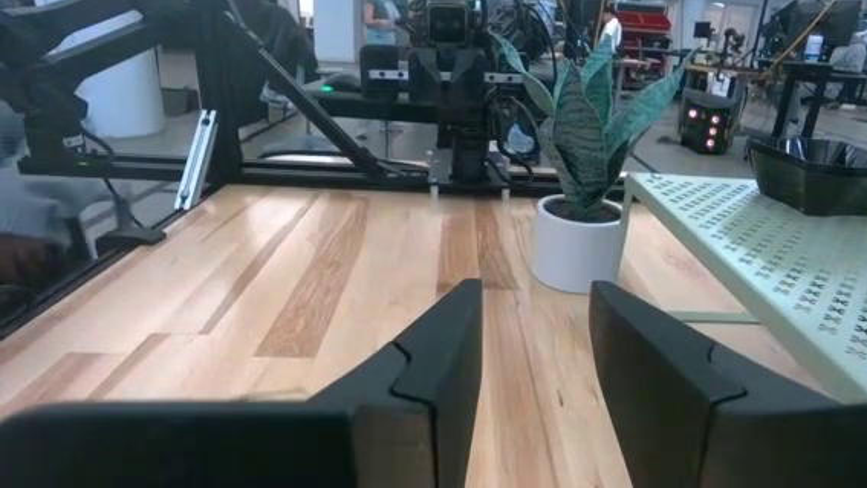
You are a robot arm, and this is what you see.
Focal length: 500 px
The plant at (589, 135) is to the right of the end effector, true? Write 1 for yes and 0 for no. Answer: 1
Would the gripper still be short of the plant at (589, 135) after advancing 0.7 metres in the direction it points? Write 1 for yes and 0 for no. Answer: 0
